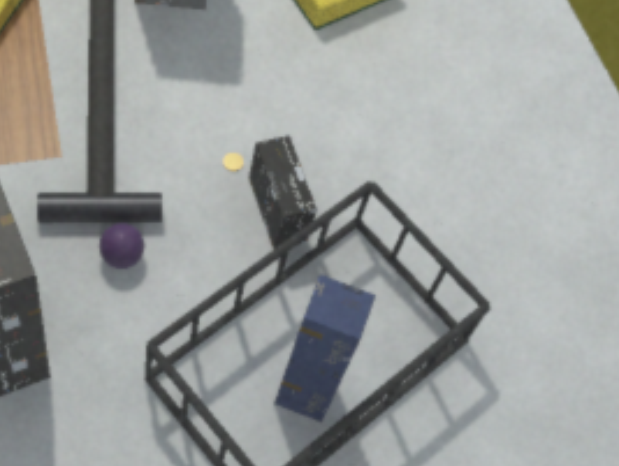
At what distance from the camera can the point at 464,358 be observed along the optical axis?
1106 millimetres

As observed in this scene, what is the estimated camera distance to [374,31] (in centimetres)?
124.8

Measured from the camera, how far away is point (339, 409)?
3.510 ft

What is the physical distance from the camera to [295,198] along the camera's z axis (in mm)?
1075

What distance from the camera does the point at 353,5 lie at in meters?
1.236
